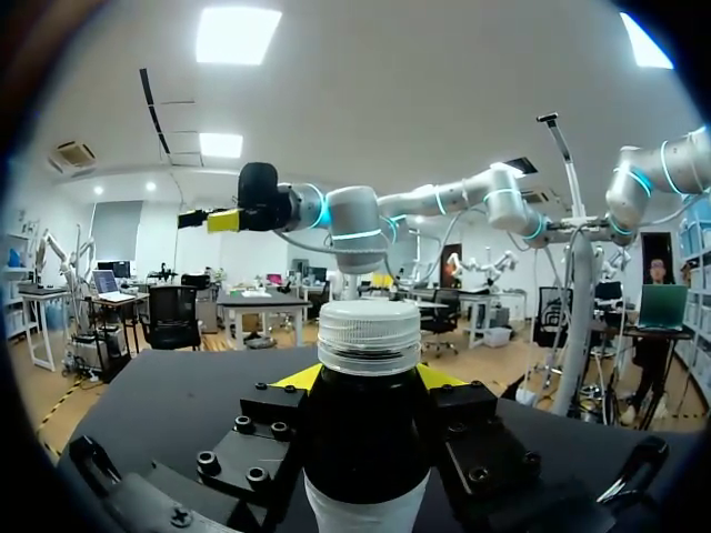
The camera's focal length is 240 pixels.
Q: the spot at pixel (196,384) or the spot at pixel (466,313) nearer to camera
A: spot at pixel (196,384)
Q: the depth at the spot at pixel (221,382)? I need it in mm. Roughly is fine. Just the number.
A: 382
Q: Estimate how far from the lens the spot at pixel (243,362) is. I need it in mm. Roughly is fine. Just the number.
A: 515
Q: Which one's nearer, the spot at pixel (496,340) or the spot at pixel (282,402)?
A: spot at pixel (282,402)
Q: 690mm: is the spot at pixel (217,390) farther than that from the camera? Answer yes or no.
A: no
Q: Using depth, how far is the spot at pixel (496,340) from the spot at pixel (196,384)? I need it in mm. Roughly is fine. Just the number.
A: 4045
